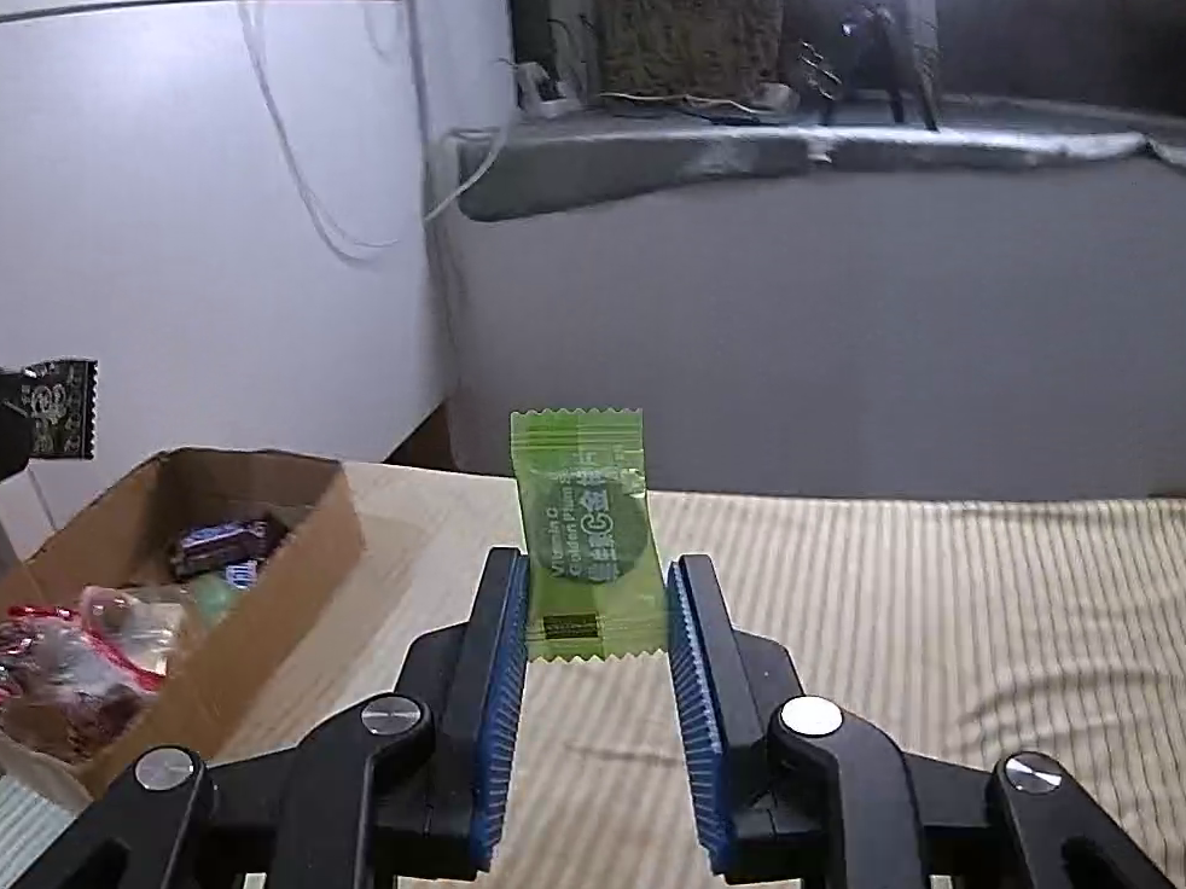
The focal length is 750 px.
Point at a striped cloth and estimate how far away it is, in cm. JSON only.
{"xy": [947, 709], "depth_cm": 28.6}
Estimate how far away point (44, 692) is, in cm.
26.7
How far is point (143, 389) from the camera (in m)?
0.48
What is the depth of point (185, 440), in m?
0.53
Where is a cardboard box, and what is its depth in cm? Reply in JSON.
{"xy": [317, 553], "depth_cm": 38.3}
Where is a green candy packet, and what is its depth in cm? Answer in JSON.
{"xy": [587, 535], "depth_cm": 12.4}
